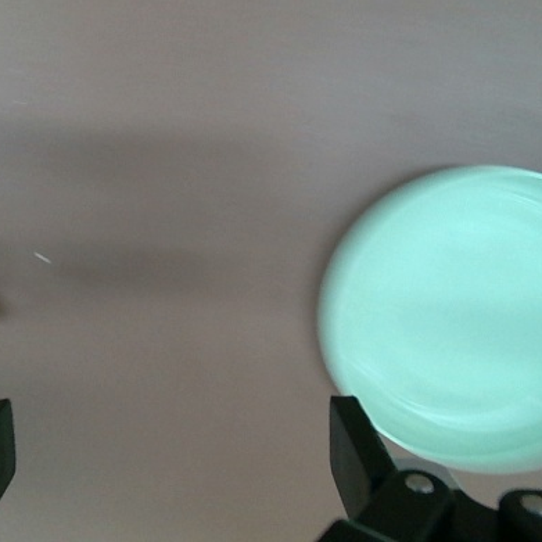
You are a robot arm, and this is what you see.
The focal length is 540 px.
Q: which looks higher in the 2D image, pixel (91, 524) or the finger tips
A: the finger tips
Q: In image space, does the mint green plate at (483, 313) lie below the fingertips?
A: no
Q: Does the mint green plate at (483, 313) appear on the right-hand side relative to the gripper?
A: yes
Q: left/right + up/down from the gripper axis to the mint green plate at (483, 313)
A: 198 millimetres right / 32 millimetres down
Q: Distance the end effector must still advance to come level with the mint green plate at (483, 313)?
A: 191 millimetres
